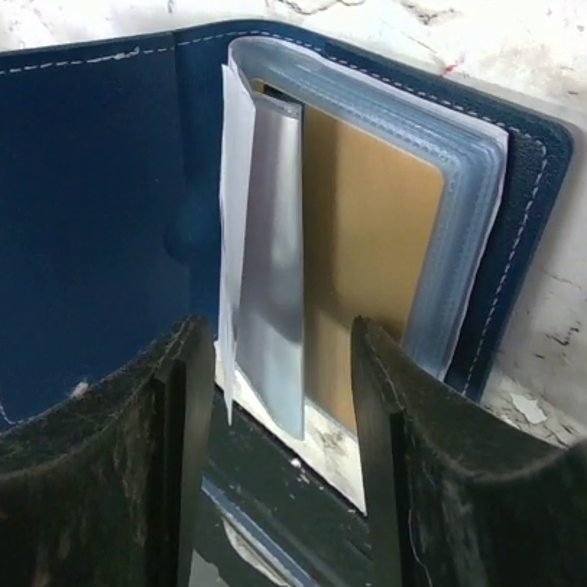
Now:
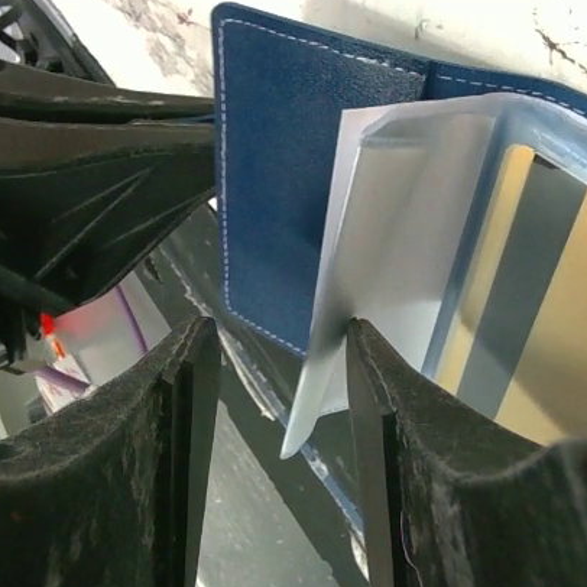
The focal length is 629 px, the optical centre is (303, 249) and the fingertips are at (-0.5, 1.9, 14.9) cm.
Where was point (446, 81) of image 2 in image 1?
[186, 46]
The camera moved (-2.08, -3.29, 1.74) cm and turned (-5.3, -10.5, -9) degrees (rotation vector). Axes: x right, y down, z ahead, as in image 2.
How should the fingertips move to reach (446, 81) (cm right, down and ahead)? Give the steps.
Match in image 1: (186, 46)
Lens distortion: small
Corrected for the turn = (186, 46) rotated by (5.3, 10.5, 9) degrees = (339, -25)
Parallax in x = 339 − 446 = -107 px
Pixels from centre = 339 − 303 = 36 px
Depth = (focal length × move right − pixels from centre × move ahead) / parallax = (629 × (-2.08) − 36 × 1.74) / (-107) = (-1308.32 − 62.64) / (-107) = -1370.96 / (-107) = 12.8 cm
Right of the camera = (x − centre x) × depth / focal length = (446 − 303) × 12.8 / 629 = 2.9 cm
Down from the camera = (y − centre y) × depth / focal length = (81 − 249) × 12.8 / 629 = -3.4 cm
From the fingertips = (right, down, depth) − fingertips = (2.9, -3.4, 12.8) − (-0.5, 1.9, 14.9) = (3.4, -5.3, -2.1) cm
Between the fingers? no
